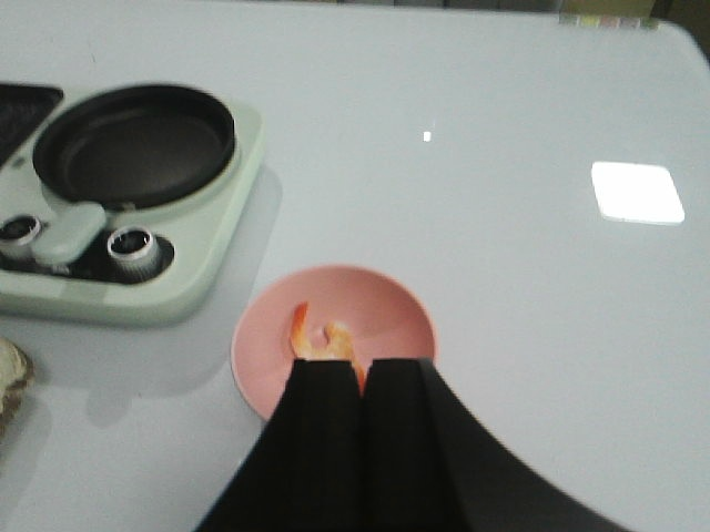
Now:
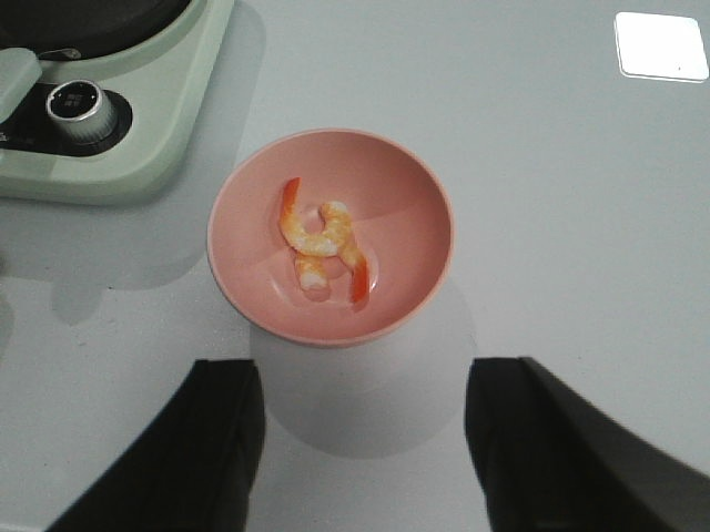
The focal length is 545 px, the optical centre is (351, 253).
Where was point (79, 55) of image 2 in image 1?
[133, 207]
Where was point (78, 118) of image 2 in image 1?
[132, 256]
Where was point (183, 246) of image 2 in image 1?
[205, 361]
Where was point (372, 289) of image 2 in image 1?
hidden
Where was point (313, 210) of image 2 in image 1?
[319, 329]
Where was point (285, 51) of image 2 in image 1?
[297, 202]
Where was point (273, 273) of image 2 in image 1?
[282, 384]
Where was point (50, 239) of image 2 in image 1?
[91, 356]
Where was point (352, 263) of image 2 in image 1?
hidden
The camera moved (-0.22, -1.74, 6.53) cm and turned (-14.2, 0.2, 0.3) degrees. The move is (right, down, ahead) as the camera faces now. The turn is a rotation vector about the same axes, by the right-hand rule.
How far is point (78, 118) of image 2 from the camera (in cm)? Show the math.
In image 1: (132, 256)
Lens distortion: small
With the camera's turn undone = (132, 256) rotated by (14.2, -0.2, -0.3) degrees = (123, 119)
Shift in x = 123 − 78 = 45 px
Pixels from centre = 123 − 351 = -228 px
Depth = (focal length × move right − pixels from centre × move ahead) / shift = (545 × (-0.22) − (-228) × 6.53) / 45 = (-119.9 − (-1488.84)) / 45 = 1368.94 / 45 = 30.4 cm
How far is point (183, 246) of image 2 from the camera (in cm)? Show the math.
In image 1: (205, 361)
Lens distortion: small
With the camera's turn undone = (205, 361) rotated by (14.2, -0.2, -0.3) degrees = (206, 225)
Shift in x = 206 − 183 = 23 px
Pixels from centre = 206 − 351 = -145 px
Depth = (focal length × move right − pixels from centre × move ahead) / shift = (545 × (-0.22) − (-145) × 6.53) / 23 = (-119.9 − (-946.85)) / 23 = 826.95 / 23 = 36.0 cm
